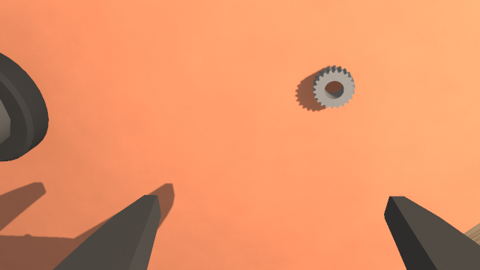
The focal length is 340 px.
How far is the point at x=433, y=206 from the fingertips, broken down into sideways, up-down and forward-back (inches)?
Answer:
Move the gripper 5.0 in to the right, 3.5 in down and 3.7 in forward.
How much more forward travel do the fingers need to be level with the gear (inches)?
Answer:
The gear is 4.1 in ahead.
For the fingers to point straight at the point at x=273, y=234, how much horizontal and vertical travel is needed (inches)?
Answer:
I'd say 0.6 in to the right and 5.4 in down.
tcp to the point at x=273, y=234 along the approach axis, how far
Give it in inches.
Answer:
Roughly 4.3 in.
